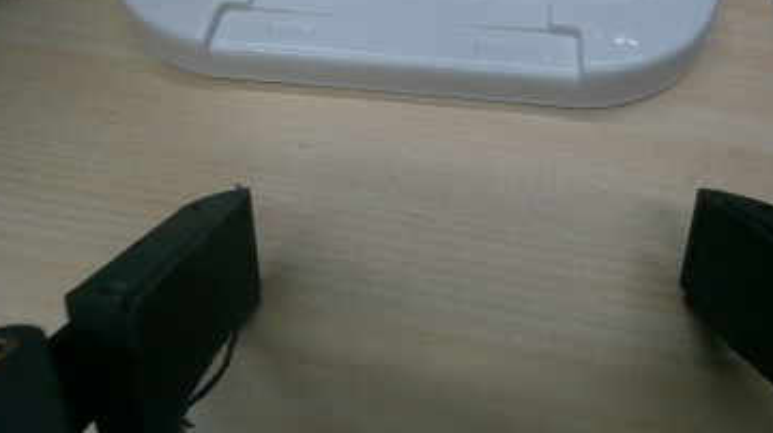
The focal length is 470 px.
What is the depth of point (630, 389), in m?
0.090
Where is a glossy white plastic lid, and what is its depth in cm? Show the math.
Pixel: (522, 9)
Edge pixels: (132, 12), (711, 12)
Span in pixels = 711 − 132 = 579 px
Physical span ≈ 14.9 cm
Depth = focal length × physical span ÷ span in pixels = 470 × 14.9 ÷ 579 = 12.1 cm
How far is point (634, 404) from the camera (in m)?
0.089
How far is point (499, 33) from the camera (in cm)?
11.8
